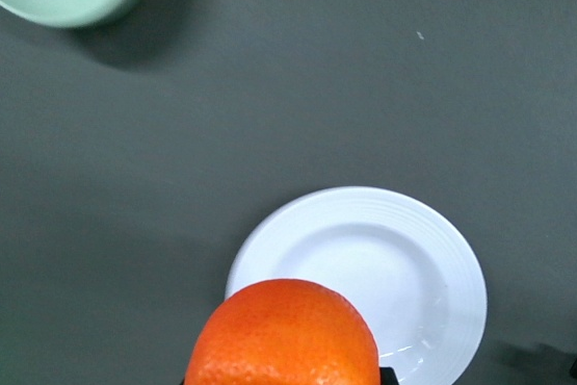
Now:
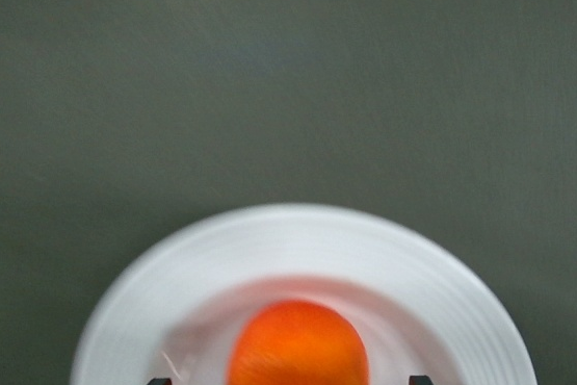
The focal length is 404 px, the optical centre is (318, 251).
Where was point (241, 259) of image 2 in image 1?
[323, 215]
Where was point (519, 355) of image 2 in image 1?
[476, 266]
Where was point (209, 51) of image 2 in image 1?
[300, 95]
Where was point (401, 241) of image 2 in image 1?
[411, 203]
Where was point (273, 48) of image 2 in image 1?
[337, 93]
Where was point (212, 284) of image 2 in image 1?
[306, 229]
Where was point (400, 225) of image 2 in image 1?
[410, 194]
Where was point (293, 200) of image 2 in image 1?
[348, 180]
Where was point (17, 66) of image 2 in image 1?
[187, 105]
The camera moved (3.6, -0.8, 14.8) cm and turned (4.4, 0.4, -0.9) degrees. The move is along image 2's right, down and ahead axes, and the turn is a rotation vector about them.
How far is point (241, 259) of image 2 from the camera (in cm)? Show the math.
Match in image 1: (323, 215)
Lens distortion: small
Corrected for the turn = (323, 215) rotated by (-4.4, -0.4, 0.9) degrees = (320, 246)
Disparity in x = 320 - 241 = 79 px
Pixels from centre = 320 - 318 = 2 px
Depth = (focal length * move right - pixels from centre * move ahead) / disparity = (404 * 3.6 - 2 * 14.8) / 79 = (1454.4 - 29.6) / 79 = 1424.8 / 79 = 18.0 cm
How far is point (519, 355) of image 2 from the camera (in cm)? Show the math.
Match in image 1: (476, 266)
Lens distortion: small
Corrected for the turn = (476, 266) rotated by (-4.4, -0.4, 0.9) degrees = (473, 300)
Disparity in y = 300 - 355 = -55 px
Pixels from centre = 300 - 251 = 49 px
Depth = (focal length * move down - pixels from centre * move ahead) / disparity = (404 * (-0.8) - 49 * 14.8) / (-55) = (-323.2 - 725.2) / (-55) = -1048.4 / (-55) = 19.1 cm
